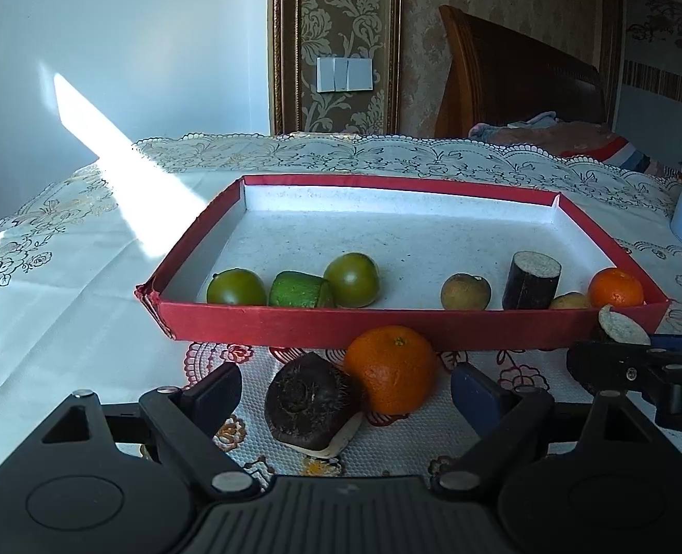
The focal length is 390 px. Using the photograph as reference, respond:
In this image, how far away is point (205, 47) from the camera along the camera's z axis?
712mm

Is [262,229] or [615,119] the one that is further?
[615,119]

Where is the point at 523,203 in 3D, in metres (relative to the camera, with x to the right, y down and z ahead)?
(0.177, -0.071, 0.342)

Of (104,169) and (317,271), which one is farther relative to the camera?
(104,169)

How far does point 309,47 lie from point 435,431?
0.890m

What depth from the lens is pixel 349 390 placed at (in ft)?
0.488

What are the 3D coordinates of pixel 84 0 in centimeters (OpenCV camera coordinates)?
(-52.8, -56.2, 50.4)

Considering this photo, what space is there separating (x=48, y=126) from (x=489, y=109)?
1277 millimetres

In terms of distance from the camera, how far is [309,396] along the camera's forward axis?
5.83 inches

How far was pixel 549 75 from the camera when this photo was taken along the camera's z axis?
1453mm

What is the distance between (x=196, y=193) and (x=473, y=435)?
367mm

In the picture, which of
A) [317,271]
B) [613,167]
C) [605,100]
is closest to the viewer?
[317,271]

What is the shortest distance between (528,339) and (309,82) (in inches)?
33.08

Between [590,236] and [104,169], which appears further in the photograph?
[104,169]

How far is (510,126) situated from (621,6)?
2.553 m

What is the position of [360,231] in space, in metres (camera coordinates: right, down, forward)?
(0.016, -0.038, 0.324)

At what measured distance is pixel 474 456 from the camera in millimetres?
66

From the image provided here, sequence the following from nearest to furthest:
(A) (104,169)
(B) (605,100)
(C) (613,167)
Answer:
(A) (104,169), (C) (613,167), (B) (605,100)

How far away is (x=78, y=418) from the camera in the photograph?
0.077m

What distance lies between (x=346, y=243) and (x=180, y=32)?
2.326ft

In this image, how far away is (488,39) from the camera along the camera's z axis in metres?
1.116

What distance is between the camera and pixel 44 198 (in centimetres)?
42.2

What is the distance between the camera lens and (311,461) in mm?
151
